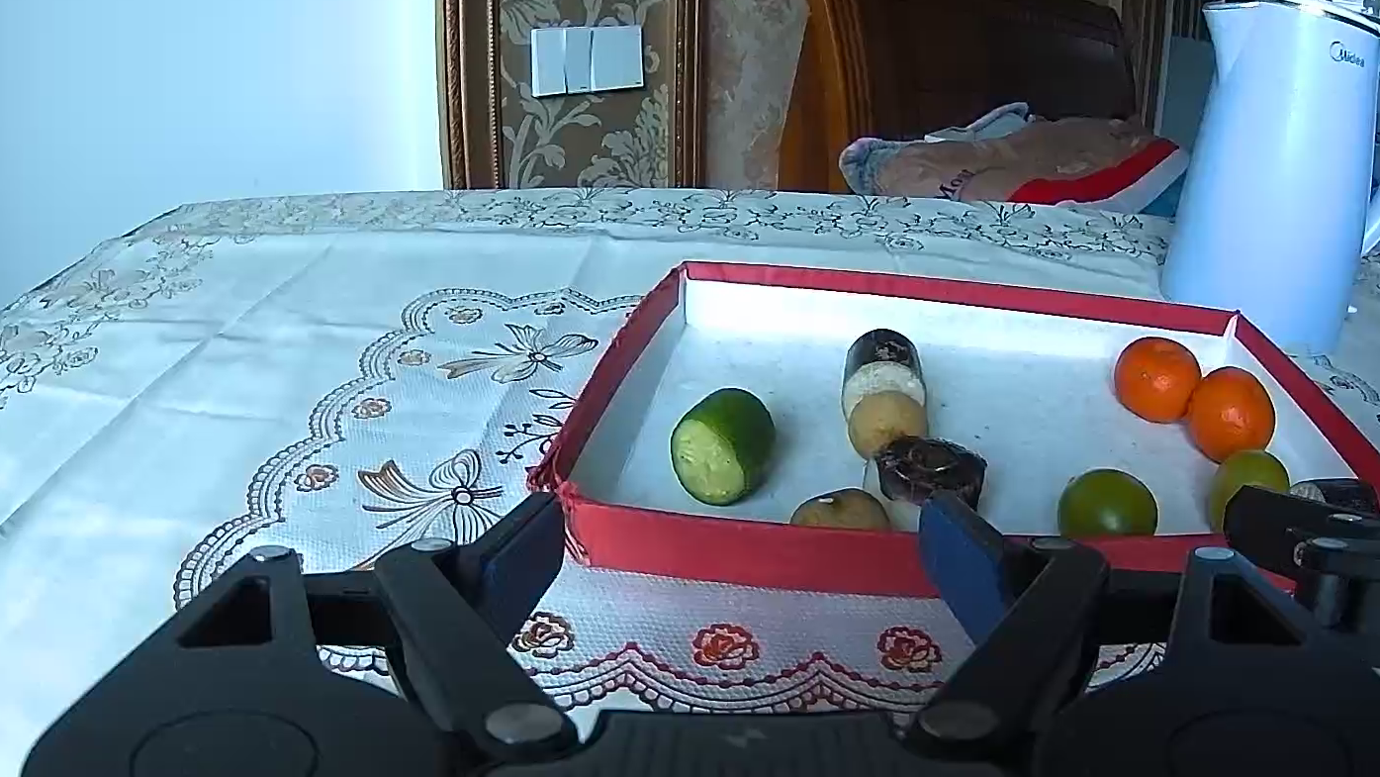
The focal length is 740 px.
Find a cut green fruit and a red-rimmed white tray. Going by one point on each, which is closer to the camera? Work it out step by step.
Cut green fruit: at (720, 447), depth ≈ 24.6 cm
Red-rimmed white tray: at (1017, 362), depth ≈ 36.1 cm
Depths: 24.6 < 36.1
Answer: cut green fruit
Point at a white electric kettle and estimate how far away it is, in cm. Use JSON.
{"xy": [1275, 224], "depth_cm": 38.6}
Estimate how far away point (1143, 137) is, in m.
1.82
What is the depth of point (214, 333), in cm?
35.7
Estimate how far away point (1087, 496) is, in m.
0.22
